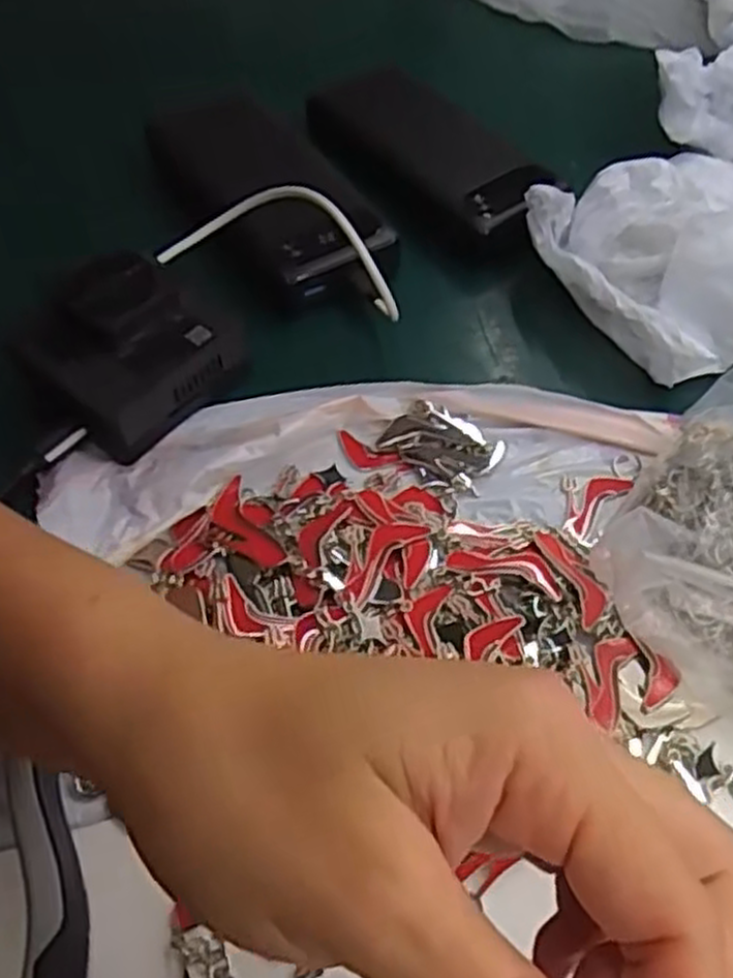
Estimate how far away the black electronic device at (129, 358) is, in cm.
35.5
